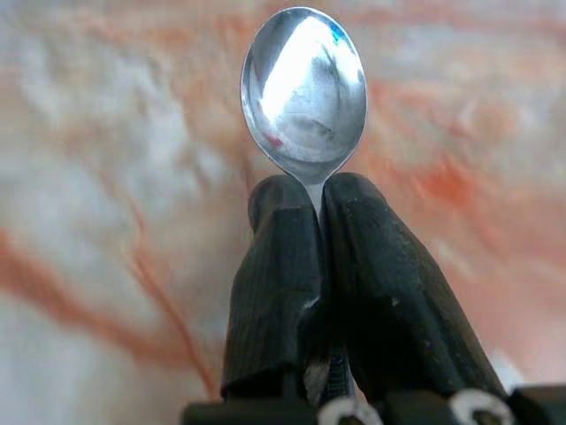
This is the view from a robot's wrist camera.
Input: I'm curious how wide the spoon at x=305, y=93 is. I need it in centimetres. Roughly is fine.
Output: Around 4 cm.
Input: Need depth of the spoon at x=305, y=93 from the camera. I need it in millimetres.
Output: Around 107 mm.
